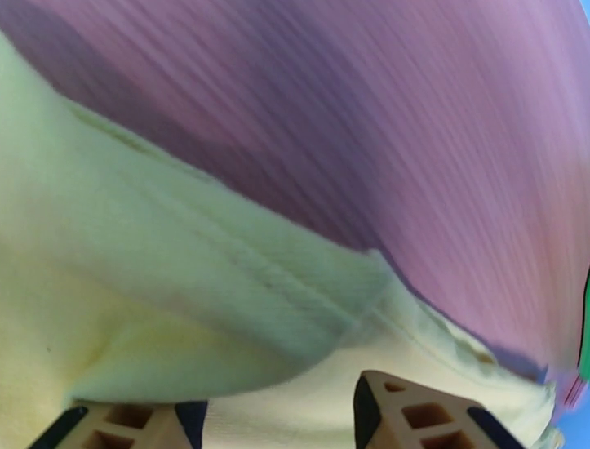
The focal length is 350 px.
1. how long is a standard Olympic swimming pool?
An Olympic pool is 50 metres long.
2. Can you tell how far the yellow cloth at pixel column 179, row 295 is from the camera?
About 0.081 m.
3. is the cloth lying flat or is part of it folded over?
Part of it is folded over.
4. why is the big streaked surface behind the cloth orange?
It isn't orange, it's a pinkish purple.
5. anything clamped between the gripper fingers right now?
Nothing looks clamped between them, though the pale cloth is right by the fingertips.
